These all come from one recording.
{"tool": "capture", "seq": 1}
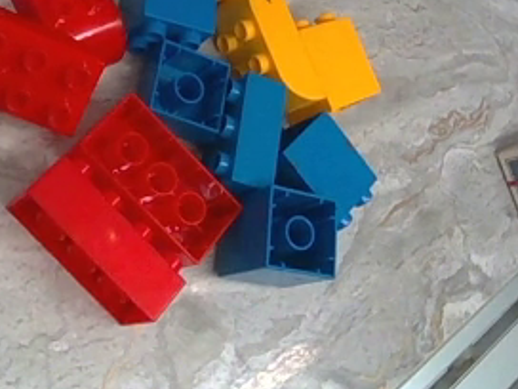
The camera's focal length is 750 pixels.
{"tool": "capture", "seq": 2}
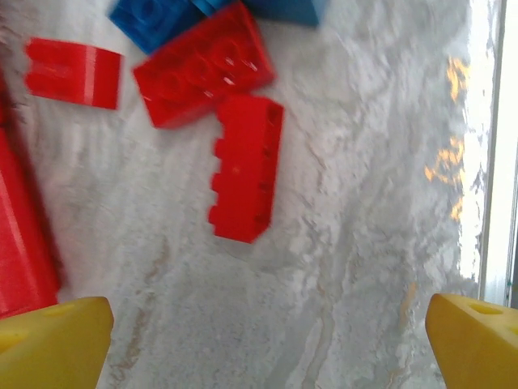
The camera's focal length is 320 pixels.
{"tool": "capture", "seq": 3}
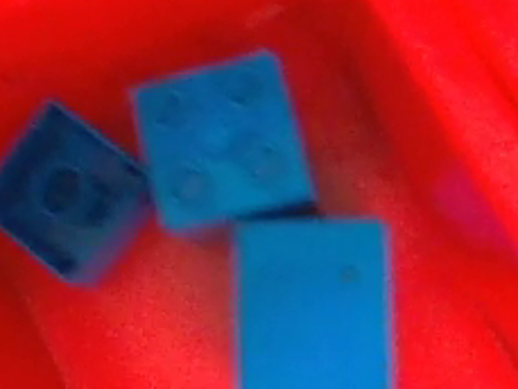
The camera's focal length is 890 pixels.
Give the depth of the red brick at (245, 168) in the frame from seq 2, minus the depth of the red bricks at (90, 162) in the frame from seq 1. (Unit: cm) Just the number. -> -13.3
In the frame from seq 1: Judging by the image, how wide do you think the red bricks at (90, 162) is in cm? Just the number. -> 6.3
